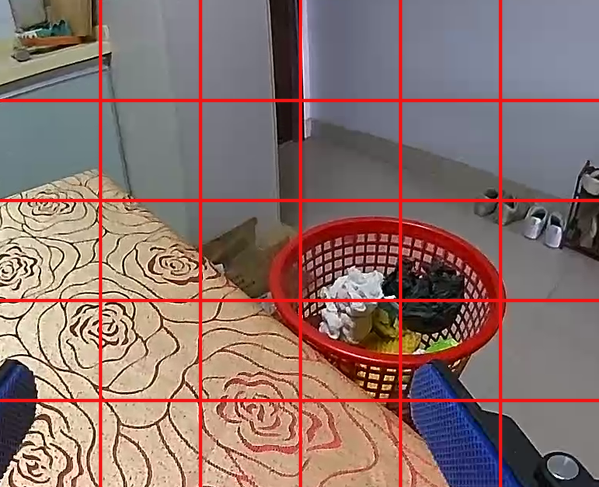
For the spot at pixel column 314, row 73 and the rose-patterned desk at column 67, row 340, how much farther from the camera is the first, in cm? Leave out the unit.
217.5
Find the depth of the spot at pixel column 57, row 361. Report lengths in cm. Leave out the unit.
30.8
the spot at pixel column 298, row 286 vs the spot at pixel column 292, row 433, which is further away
spot at pixel column 298, row 286
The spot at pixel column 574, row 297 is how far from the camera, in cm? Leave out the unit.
141.9
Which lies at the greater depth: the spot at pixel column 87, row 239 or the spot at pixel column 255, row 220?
spot at pixel column 255, row 220
